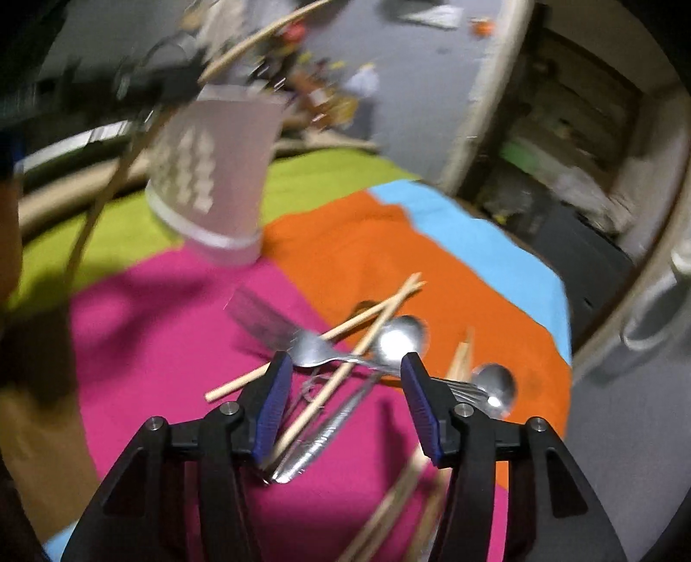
Looking through the camera, the fork at (x=302, y=346) is about 15 cm away.
The distance from the camera to the basket at (x=216, y=163) is 14 cm.
From the look of it, the spoon at (x=399, y=334) is 18 cm from the camera.
